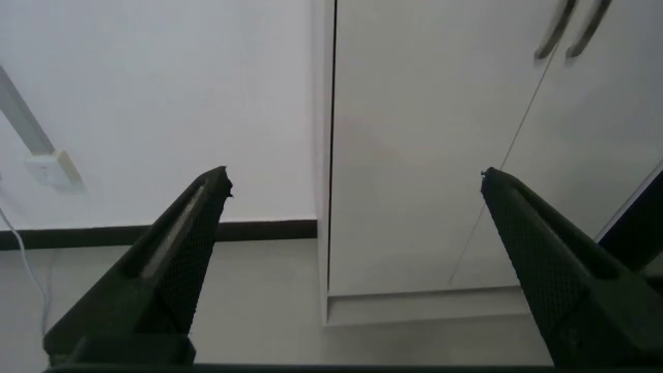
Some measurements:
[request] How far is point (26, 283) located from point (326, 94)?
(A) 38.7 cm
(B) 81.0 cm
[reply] (B) 81.0 cm
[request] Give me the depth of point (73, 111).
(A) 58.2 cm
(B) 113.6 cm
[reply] (A) 58.2 cm
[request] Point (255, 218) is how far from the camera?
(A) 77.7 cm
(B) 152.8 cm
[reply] (A) 77.7 cm
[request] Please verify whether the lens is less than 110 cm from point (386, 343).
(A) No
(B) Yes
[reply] (B) Yes
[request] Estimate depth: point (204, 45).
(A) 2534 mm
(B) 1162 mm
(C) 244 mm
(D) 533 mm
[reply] (D) 533 mm
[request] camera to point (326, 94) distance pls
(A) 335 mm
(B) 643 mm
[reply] (A) 335 mm
